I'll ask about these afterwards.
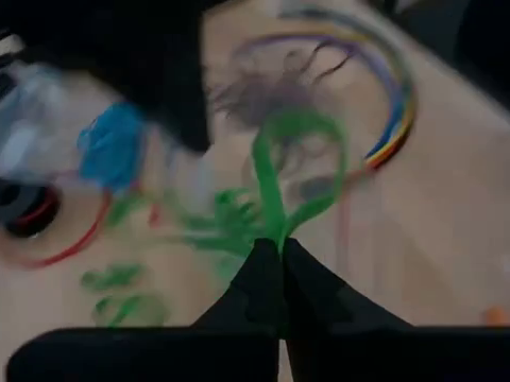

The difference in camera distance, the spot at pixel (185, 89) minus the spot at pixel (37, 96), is -0.23 m.
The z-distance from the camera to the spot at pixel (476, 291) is 0.26 m.
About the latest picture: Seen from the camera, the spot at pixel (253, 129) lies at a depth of 0.38 m.
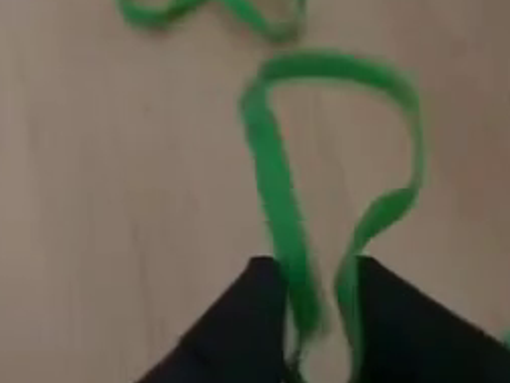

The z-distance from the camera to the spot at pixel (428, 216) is 0.17 m.
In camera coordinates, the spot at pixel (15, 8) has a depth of 0.22 m.
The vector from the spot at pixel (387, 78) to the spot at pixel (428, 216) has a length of 0.04 m.
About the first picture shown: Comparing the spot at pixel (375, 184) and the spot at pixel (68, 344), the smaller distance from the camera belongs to the spot at pixel (68, 344).
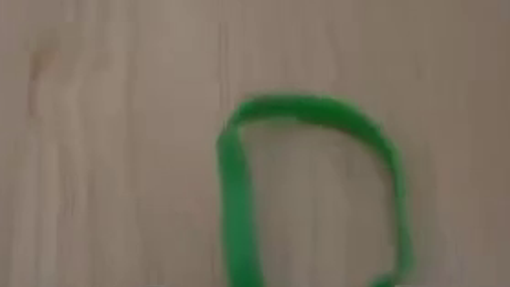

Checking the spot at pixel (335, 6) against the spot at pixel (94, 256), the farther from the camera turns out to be the spot at pixel (335, 6).
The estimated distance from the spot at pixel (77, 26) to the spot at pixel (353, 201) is 0.07 m.
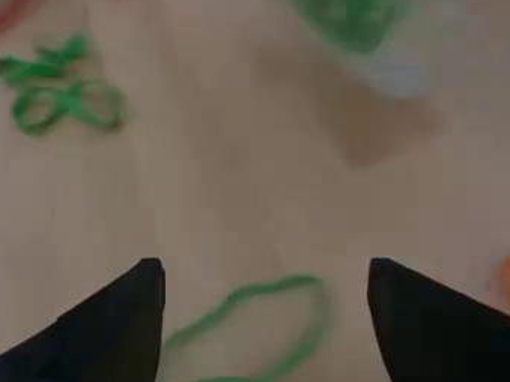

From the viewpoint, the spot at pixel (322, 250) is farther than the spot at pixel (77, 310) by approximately 0.11 m.
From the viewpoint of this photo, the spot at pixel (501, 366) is 0.07 m away.
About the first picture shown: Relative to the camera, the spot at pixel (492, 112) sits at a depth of 0.34 m.
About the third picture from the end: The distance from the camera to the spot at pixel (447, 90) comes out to 0.19 m.
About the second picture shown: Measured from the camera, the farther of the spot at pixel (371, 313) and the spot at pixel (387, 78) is the spot at pixel (387, 78).
